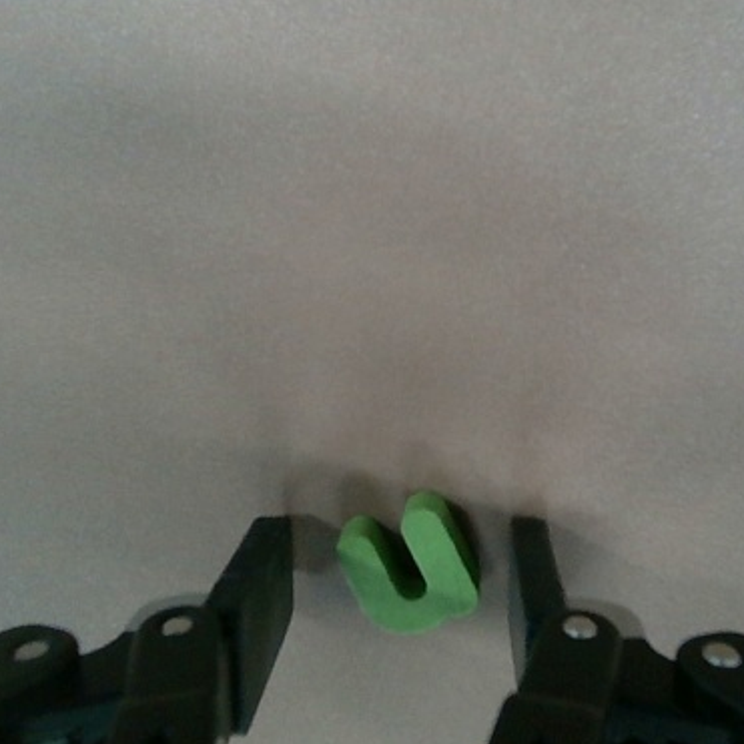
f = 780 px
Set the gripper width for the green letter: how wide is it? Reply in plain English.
Best guess: 25 mm.

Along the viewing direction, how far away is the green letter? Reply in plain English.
About 149 mm from the camera.

